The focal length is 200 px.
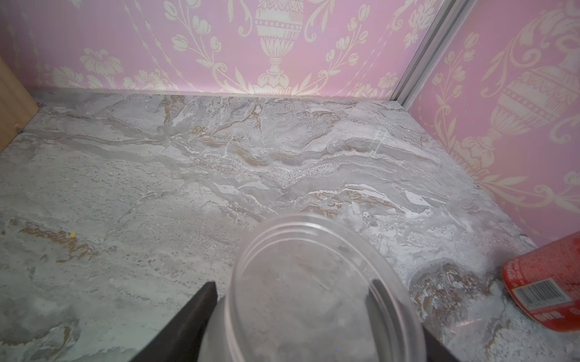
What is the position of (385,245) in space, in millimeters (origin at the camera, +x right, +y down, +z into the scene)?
(109, 72, 234)

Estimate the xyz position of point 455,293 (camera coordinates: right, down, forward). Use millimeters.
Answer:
(173, 114, 213)

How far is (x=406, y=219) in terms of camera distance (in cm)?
26.4

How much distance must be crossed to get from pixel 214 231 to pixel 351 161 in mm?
216

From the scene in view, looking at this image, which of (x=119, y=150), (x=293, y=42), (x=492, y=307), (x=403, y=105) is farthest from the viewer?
(x=403, y=105)

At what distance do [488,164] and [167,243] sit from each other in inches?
20.06

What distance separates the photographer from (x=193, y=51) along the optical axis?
0.338 metres

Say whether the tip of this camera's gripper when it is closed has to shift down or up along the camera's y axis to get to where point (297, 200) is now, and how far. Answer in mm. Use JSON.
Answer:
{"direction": "up", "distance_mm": 24}

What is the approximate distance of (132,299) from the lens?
16.3 cm

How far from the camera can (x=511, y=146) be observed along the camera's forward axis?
334mm

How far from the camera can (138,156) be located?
0.823 feet

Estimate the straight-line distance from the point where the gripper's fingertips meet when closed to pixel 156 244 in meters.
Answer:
0.159

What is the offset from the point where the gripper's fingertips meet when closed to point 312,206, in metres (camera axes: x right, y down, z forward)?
(0.026, -0.018, 0.155)

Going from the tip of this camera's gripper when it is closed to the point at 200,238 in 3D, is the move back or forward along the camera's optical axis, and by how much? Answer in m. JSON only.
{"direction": "forward", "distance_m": 0.107}

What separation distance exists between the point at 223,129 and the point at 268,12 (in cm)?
19.1

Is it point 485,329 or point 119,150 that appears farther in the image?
point 119,150

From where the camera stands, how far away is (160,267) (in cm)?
18.0

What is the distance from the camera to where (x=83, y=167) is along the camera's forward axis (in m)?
0.227

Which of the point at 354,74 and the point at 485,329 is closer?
the point at 485,329

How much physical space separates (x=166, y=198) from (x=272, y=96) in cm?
26.8

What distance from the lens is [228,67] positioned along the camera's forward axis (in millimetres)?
369

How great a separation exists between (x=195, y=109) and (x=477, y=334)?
430 mm

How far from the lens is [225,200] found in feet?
0.767

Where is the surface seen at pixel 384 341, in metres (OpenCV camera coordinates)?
(0.038, 0.061, 0.081)

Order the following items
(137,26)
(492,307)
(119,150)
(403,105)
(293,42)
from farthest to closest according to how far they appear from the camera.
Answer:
(403,105) → (293,42) → (137,26) → (119,150) → (492,307)

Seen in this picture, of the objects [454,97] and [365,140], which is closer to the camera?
[365,140]

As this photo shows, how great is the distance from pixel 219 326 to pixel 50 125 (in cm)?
34.9
